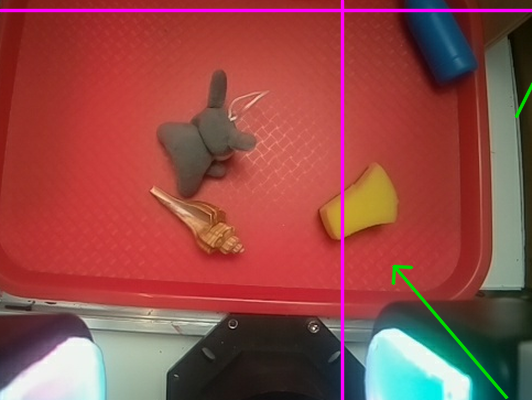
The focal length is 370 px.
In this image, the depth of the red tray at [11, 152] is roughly 27.8 cm.
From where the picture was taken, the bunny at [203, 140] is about 27.1 cm away.
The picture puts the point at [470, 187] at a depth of 31.3 cm.
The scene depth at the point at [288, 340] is 26.1 cm.
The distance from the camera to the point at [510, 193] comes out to 32.8 cm.
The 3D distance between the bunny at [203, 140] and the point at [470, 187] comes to 22.4 cm.
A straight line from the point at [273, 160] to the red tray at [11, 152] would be 22.1 cm long.
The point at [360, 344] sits 28.3 cm from the camera.
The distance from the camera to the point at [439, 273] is 31.0 cm.
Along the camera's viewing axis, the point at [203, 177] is 29.2 cm out.
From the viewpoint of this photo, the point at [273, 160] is 30.4 cm away.
